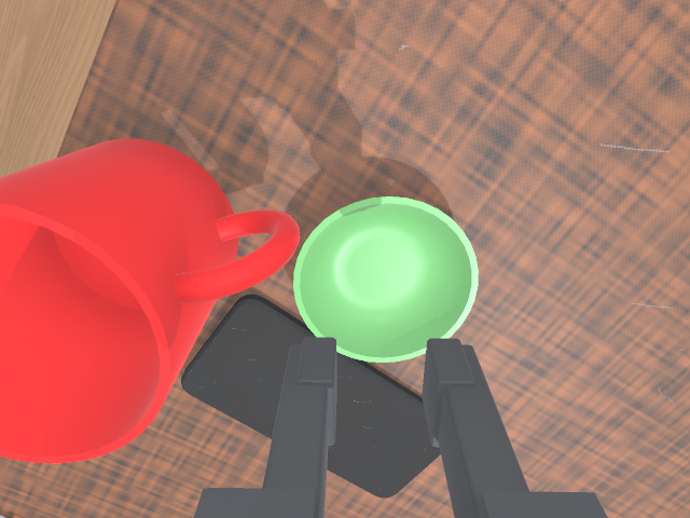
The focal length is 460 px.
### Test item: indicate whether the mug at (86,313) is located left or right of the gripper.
left

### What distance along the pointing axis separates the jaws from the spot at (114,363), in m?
0.036 m

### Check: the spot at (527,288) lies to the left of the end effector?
no

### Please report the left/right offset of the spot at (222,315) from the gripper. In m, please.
left by 0.076 m

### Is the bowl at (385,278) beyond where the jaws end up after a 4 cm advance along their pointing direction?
yes

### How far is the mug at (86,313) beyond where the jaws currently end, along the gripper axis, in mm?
63 mm

